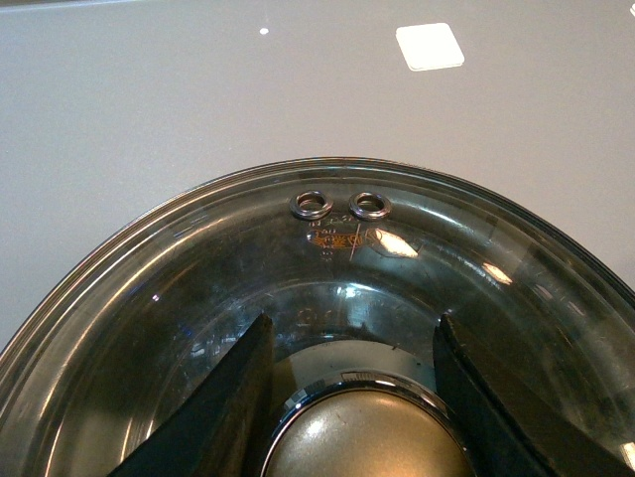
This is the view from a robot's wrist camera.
[INFO] larger camera distance the surface at column 444, row 321 or the surface at column 244, row 74: the surface at column 244, row 74
[INFO] depth reading for the surface at column 20, row 32: 42 centimetres
[INFO] the surface at column 587, row 154–the surface at column 349, row 162 distance: 30 centimetres
